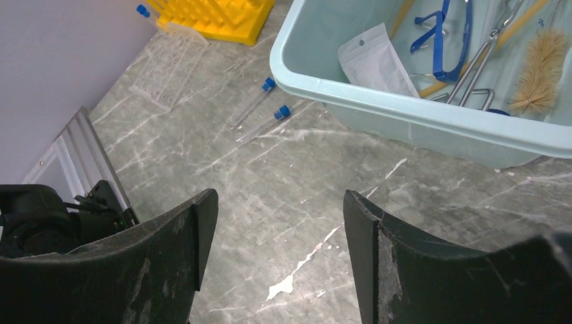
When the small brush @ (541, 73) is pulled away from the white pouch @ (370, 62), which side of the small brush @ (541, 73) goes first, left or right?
Right
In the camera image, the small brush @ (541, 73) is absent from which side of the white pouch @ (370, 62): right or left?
Left
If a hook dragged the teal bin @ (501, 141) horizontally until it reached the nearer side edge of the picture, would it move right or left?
Right
